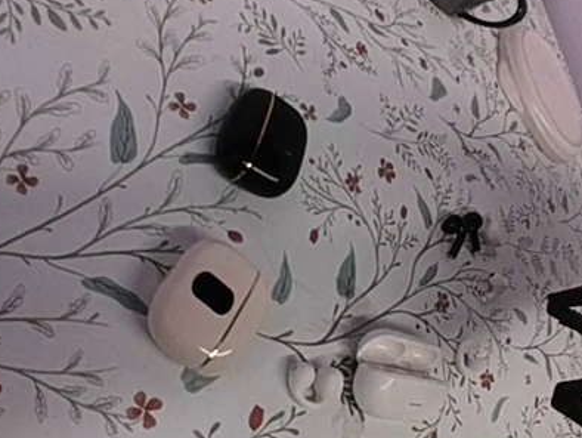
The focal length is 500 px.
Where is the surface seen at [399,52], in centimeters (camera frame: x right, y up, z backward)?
(8.3, 13.2, -37.6)

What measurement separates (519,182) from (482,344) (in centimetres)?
18.8

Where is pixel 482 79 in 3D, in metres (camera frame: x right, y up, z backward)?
(0.186, 0.141, -0.461)

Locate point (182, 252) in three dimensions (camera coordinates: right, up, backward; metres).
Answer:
(-0.048, -0.014, -0.219)

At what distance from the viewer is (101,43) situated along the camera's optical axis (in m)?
0.219

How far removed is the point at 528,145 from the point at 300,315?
0.374 metres

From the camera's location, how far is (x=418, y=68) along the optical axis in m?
0.387

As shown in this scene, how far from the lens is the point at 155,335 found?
189mm

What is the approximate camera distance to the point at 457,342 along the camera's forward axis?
0.324 metres

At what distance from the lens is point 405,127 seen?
35.1cm

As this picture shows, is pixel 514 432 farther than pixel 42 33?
Yes

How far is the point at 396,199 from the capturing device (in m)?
0.323

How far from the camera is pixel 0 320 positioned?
6.42 inches

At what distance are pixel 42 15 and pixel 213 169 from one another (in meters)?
0.112

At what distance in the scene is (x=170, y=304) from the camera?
187 millimetres

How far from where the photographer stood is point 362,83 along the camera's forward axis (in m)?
0.334

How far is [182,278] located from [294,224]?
3.38 inches

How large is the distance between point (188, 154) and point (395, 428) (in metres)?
0.187

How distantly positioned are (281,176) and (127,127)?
0.076m

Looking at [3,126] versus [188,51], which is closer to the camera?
[3,126]

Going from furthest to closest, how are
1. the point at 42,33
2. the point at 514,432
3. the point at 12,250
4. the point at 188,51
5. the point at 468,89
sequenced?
1. the point at 468,89
2. the point at 514,432
3. the point at 188,51
4. the point at 42,33
5. the point at 12,250

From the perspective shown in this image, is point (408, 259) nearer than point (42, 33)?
No

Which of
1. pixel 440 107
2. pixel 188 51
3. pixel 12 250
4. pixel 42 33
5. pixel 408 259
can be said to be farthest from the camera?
pixel 440 107
